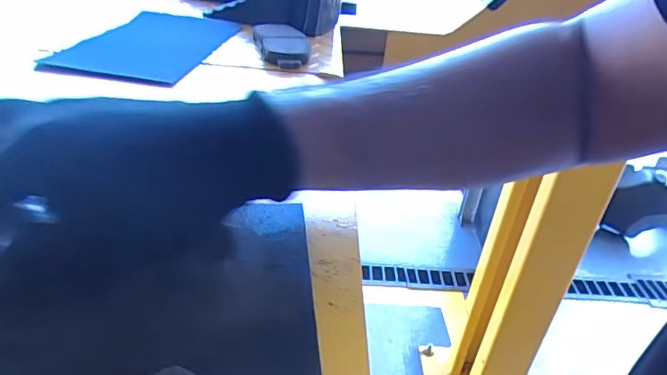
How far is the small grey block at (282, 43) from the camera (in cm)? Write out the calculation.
Edge pixels: (256, 45), (311, 45)
Physical span: about 6.2 cm
Span in pixels = 311 - 256 = 55 px
Focal length: about 490 px
Depth = focal length * physical span / span in pixels = 490 * 6.2 / 55 = 55.2 cm
